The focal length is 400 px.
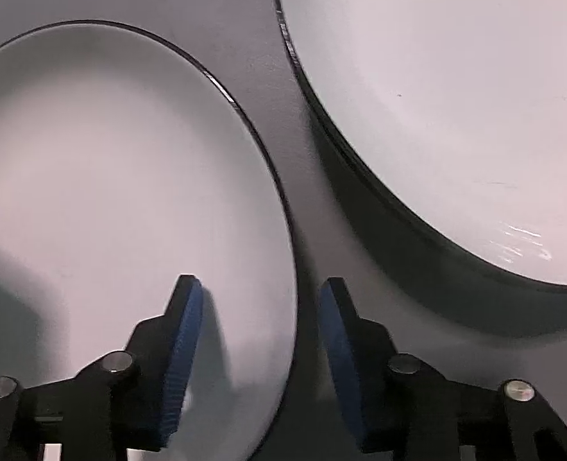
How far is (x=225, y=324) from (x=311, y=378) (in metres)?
0.037

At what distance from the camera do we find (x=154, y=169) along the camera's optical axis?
0.122 metres

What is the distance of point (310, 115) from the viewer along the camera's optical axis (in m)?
0.131

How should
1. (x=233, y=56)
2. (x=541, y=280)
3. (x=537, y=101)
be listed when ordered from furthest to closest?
1. (x=233, y=56)
2. (x=537, y=101)
3. (x=541, y=280)

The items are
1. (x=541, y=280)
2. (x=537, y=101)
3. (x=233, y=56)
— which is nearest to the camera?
(x=541, y=280)

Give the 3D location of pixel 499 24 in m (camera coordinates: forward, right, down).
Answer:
(0.113, 0.079, -0.071)

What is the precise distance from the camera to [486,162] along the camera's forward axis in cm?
11.1

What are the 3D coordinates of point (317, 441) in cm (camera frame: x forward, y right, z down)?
(12.7, 1.3, 7.5)

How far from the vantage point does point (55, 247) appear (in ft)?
0.424

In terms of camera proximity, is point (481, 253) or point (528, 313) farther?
point (528, 313)

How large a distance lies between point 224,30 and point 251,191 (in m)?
0.072

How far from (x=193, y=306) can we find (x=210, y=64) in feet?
0.283

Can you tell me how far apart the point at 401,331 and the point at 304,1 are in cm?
10.5

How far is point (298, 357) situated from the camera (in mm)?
128

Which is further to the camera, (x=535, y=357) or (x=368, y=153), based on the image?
(x=535, y=357)

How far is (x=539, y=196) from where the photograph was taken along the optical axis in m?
0.108

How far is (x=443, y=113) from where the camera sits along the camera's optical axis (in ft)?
0.372

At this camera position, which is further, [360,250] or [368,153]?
[360,250]

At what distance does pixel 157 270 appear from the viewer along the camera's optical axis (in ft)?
0.410

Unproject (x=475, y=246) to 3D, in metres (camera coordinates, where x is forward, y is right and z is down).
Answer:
(0.084, 0.044, 0.005)

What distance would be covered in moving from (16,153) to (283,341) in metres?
0.120

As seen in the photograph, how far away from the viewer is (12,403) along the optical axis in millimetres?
61

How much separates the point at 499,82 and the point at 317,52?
0.068 metres
